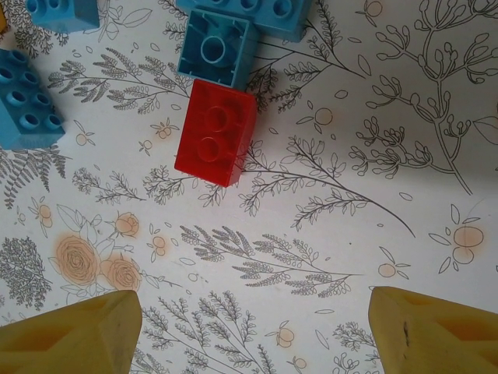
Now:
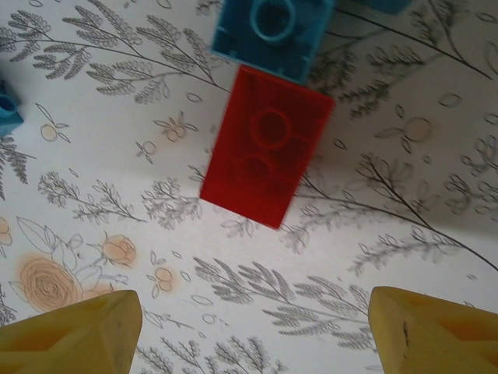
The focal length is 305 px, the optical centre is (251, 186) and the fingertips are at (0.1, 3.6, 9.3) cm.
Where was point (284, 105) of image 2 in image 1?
[224, 102]
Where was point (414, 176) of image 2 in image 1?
[326, 149]
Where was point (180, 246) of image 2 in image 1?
[170, 217]
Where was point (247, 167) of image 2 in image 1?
[204, 146]
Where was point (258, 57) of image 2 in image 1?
[209, 74]
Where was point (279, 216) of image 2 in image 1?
[227, 178]
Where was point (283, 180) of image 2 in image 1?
[228, 154]
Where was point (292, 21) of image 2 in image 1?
[224, 50]
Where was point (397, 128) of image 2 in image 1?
[310, 116]
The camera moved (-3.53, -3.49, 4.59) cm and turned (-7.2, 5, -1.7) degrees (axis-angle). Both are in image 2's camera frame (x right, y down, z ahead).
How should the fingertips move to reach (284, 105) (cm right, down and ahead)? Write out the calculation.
Match in image 1: (224, 102)
Lens distortion: small
With the camera's turn undone = (224, 102) rotated by (7.2, -5, 1.7) degrees = (198, 57)
Parallax in x = 198 − 284 = -86 px
Pixels from centre = 198 − 251 = -53 px
Depth = (focal length × move right − pixels from centre × move ahead) ÷ parallax = (305 × (-3.53) − (-53) × 4.59) ÷ (-86) = (-1076.65 − (-243.27)) ÷ (-86) = -833.38 ÷ (-86) = 9.7 cm
Right of the camera = (x − centre x) × depth ÷ focal length = (284 − 251) × 9.7 ÷ 305 = 1.0 cm
Down from the camera = (y − centre y) × depth ÷ focal length = (105 − 186) × 9.7 ÷ 305 = -2.6 cm
Offset = (right, down, depth) − fingertips = (1.0, -2.6, 9.7) − (0.1, 3.6, 9.3) = (0.9, -6.2, 0.4) cm
Is that point where the fingertips would close? no
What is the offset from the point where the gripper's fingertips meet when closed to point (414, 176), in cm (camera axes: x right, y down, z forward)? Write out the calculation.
Match in image 1: (326, 149)
Lens distortion: small
With the camera's turn undone = (326, 149) rotated by (7.2, -5, 1.7) degrees = (301, 112)
Parallax in x = 301 − 414 = -113 px
Pixels from centre = 301 − 251 = 50 px
Depth = (focal length × move right − pixels from centre × move ahead) ÷ parallax = (305 × (-3.53) − 50 × 4.59) ÷ (-113) = (-1076.65 − 229.5) ÷ (-113) = -1306.15 ÷ (-113) = 11.6 cm
Right of the camera = (x − centre x) × depth ÷ focal length = (414 − 251) × 11.6 ÷ 305 = 6.2 cm
Down from the camera = (y − centre y) × depth ÷ focal length = (176 − 186) × 11.6 ÷ 305 = -0.4 cm
Offset = (right, down, depth) − fingertips = (6.2, -0.4, 11.6) − (0.1, 3.6, 9.3) = (6.1, -4.0, 2.3) cm
Is that point where the fingertips would close? no
